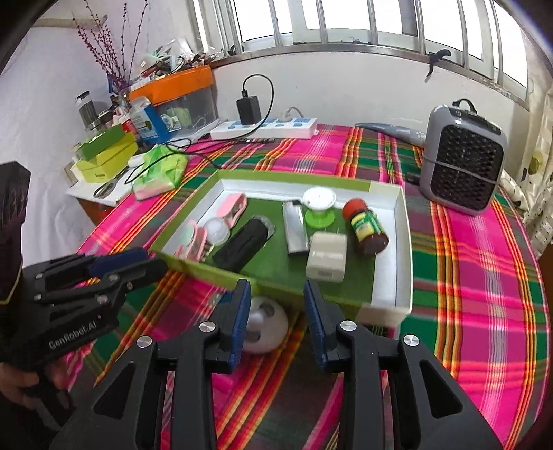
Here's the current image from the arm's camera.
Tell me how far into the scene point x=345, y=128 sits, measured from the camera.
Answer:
43.9 cm, roughly.
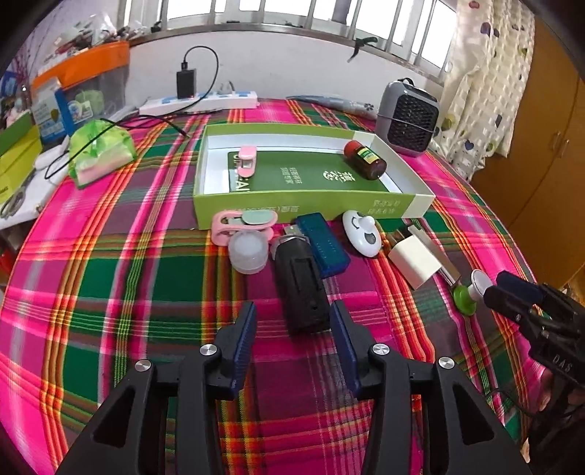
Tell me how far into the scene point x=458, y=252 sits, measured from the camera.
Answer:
21.2 cm, roughly.
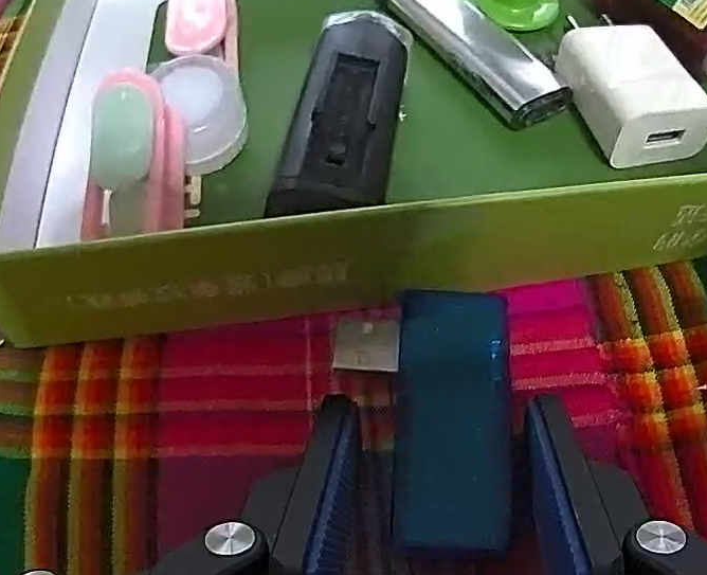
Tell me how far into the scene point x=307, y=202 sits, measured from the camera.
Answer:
13.9 cm, roughly.
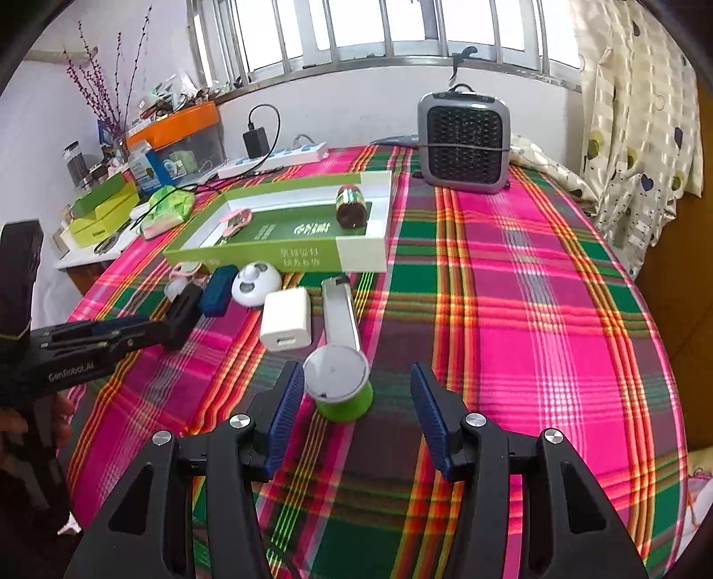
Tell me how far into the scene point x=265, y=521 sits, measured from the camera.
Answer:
10.3 cm, roughly.
